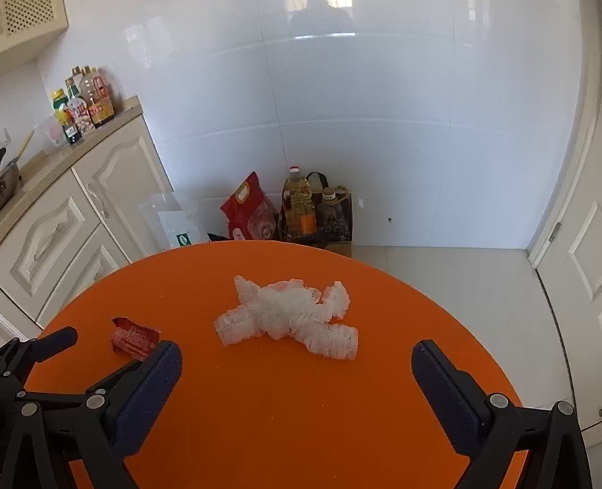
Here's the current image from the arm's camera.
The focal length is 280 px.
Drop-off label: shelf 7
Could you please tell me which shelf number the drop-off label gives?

The drop-off label gives shelf 7.

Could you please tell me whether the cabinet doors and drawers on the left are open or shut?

The cabinet doors and drawers on the left are shut.

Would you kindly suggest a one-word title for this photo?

Kitchen

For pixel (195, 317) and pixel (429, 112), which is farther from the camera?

Pixel (429, 112), by depth.

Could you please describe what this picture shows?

Two black robot grippers reach over a round orange table holding crumpled white material and a small red packet, with cabinets, bottles and a pale tiled wall behind.

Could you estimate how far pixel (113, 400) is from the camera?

Depth: 0.059 meters.

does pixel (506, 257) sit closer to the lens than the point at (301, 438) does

no

